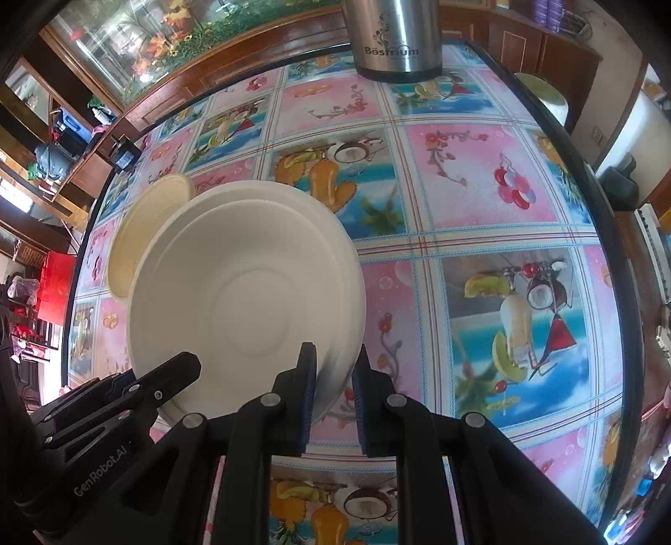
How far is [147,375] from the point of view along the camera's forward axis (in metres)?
0.103

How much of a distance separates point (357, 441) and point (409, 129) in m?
0.274

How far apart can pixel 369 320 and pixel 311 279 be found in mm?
51

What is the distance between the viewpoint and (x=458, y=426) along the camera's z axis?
0.066 m

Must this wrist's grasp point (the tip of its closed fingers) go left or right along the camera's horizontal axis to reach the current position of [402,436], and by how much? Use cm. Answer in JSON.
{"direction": "right", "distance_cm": 2.0}

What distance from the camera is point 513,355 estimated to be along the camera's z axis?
0.139 metres

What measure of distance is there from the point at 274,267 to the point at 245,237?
0.091 feet

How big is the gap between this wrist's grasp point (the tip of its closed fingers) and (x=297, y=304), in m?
0.046

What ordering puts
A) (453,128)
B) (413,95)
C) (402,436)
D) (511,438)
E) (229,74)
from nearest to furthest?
1. (402,436)
2. (511,438)
3. (453,128)
4. (413,95)
5. (229,74)

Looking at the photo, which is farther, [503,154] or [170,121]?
[170,121]

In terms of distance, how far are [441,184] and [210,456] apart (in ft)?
0.745

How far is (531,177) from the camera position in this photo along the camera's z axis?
171 mm

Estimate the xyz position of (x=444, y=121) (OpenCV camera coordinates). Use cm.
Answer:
(11.5, -16.7, 21.1)

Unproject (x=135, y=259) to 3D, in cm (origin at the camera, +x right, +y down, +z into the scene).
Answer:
(-22.9, -2.8, 23.6)

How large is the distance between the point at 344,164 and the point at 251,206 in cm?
11.4

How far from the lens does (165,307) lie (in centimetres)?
14.9

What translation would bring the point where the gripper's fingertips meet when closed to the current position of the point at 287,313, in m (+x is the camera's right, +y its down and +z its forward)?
(-0.030, -0.017, 0.033)

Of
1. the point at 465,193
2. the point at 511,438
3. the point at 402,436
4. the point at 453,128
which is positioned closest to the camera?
the point at 402,436

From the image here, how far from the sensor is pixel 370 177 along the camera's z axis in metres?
0.208

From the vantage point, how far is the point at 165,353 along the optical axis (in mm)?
139

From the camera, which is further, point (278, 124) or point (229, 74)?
point (229, 74)

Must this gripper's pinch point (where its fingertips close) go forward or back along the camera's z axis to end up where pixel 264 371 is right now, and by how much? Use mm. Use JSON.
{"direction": "forward", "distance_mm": 25}

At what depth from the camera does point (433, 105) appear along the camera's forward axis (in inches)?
8.72

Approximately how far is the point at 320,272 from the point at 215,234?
0.077 meters

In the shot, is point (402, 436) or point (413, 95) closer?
point (402, 436)

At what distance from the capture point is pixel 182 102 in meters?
0.843

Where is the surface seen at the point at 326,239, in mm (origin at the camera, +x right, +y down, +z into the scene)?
(-3, -21, 121)
